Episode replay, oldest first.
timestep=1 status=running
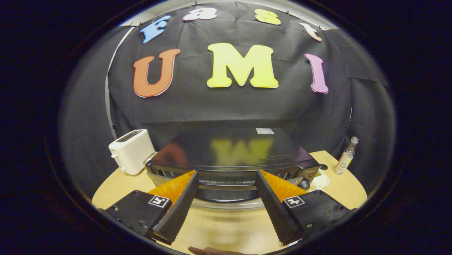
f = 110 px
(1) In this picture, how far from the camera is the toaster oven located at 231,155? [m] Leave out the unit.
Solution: 0.207
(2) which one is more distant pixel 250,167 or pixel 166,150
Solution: pixel 166,150
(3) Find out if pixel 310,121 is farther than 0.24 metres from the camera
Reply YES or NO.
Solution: YES
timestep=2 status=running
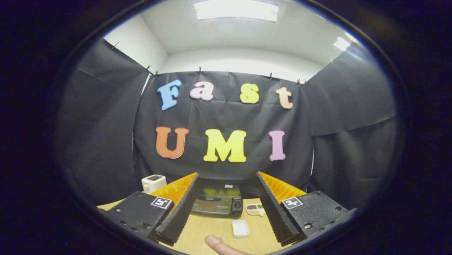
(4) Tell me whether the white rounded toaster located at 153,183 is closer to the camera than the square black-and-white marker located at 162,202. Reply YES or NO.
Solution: NO
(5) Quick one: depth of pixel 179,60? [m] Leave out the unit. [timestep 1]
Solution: 0.434
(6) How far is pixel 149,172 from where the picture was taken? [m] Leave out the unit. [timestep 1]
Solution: 0.170
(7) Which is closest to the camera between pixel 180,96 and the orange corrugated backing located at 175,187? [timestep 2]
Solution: orange corrugated backing located at 175,187
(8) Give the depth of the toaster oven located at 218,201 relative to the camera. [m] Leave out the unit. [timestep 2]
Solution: 0.463
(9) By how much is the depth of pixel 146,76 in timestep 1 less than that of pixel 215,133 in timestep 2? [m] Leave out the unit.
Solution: 0.521
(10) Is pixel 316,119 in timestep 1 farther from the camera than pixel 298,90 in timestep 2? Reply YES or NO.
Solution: NO
